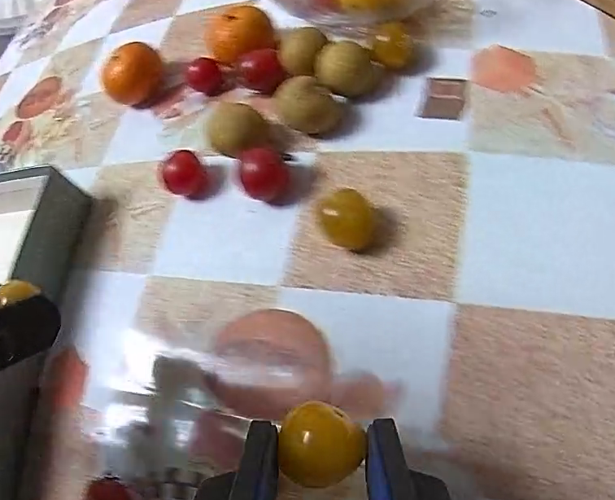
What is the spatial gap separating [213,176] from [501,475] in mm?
177

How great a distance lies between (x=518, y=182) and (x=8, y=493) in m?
0.265

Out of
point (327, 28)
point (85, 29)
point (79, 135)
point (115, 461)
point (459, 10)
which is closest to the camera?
point (115, 461)

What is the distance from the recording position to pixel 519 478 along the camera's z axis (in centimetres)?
13.4

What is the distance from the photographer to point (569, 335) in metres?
0.148

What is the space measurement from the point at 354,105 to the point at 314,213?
0.058m

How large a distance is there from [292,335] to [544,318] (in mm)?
91

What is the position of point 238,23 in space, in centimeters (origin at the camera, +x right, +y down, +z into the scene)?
(-3.5, -11.7, 23.8)

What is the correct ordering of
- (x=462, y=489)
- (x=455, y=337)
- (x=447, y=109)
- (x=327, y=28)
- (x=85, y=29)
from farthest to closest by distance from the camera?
(x=85, y=29)
(x=327, y=28)
(x=447, y=109)
(x=455, y=337)
(x=462, y=489)

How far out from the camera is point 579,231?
6.40 inches

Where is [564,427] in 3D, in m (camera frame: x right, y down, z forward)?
(0.082, 0.054, 0.136)

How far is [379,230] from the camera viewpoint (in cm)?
19.0

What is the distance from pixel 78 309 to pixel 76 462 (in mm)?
75

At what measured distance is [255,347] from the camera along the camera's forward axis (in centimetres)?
18.5

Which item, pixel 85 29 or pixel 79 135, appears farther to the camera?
pixel 85 29

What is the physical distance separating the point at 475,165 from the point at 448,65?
0.060 metres

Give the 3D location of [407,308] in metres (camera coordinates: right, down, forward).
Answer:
(0.035, 0.020, 0.172)

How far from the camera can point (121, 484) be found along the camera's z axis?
0.562 ft

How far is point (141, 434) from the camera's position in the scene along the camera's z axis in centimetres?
18.5

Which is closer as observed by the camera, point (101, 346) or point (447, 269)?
point (447, 269)

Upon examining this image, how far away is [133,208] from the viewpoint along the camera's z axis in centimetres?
24.2

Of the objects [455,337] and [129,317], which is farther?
[129,317]

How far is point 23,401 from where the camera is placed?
8.03 inches
